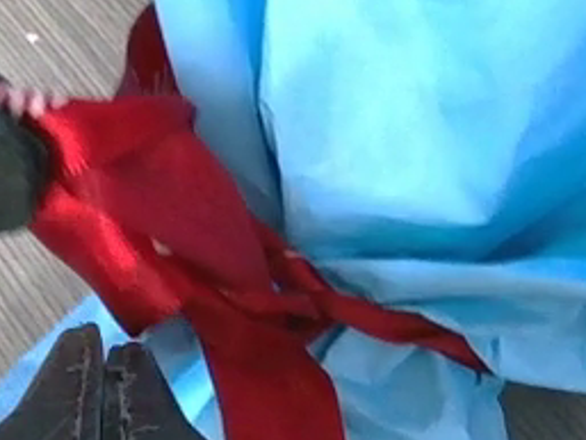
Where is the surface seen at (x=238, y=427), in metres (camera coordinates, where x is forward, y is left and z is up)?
(0.143, 0.008, -0.030)

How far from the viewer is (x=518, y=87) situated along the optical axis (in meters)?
0.13

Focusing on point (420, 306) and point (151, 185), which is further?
point (420, 306)

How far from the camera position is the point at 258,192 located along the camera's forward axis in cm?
15.8

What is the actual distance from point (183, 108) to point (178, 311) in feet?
0.10

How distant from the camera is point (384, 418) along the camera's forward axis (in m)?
0.16

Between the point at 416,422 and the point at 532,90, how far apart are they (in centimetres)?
6.2

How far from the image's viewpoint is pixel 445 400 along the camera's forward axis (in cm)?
16.9

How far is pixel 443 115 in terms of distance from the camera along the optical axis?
0.442 feet

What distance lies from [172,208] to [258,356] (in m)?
0.03

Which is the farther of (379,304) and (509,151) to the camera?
(379,304)

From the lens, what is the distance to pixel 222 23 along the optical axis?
15.3cm

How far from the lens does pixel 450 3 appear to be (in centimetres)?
12.8

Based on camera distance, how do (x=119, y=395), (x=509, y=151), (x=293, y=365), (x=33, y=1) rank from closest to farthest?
1. (x=119, y=395)
2. (x=509, y=151)
3. (x=293, y=365)
4. (x=33, y=1)

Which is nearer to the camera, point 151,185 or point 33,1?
point 151,185

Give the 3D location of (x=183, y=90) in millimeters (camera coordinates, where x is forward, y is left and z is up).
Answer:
(155, 18, 20)

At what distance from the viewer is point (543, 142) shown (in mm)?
133

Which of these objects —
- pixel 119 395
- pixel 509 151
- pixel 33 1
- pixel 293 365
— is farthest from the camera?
pixel 33 1

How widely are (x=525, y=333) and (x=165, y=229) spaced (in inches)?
2.40

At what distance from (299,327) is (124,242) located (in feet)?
0.12

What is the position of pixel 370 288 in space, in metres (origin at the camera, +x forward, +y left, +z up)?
(0.157, -0.011, -0.011)

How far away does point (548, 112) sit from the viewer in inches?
5.10

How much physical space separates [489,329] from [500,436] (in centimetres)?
2.7
